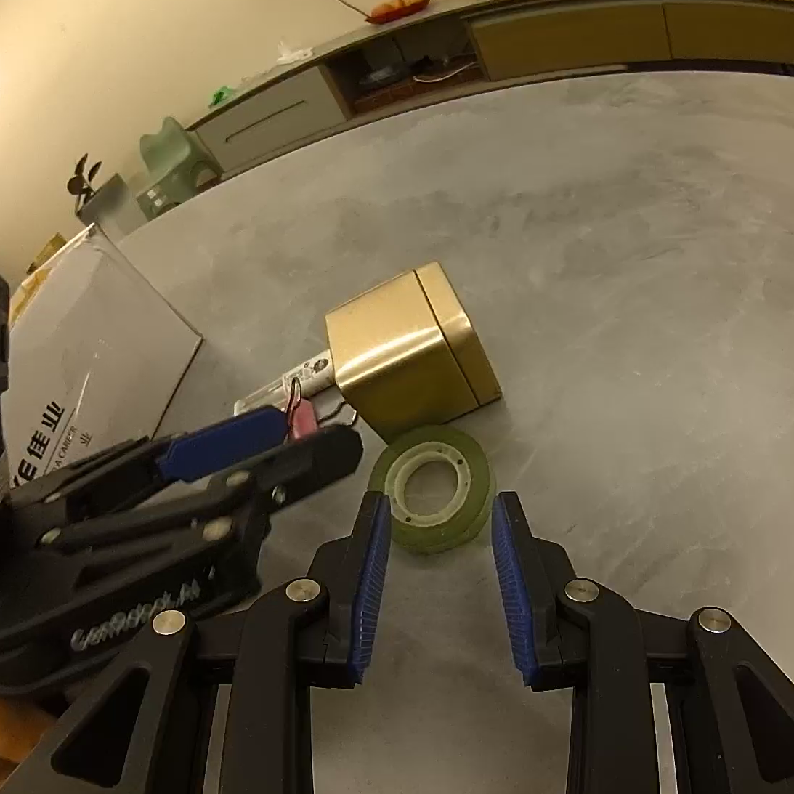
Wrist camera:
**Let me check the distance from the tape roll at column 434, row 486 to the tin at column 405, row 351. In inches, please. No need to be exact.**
2 in

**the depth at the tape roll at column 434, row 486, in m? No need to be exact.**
0.17 m

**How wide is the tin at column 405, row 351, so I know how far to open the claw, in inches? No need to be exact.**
2 in

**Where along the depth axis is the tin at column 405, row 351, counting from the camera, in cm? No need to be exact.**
15 cm

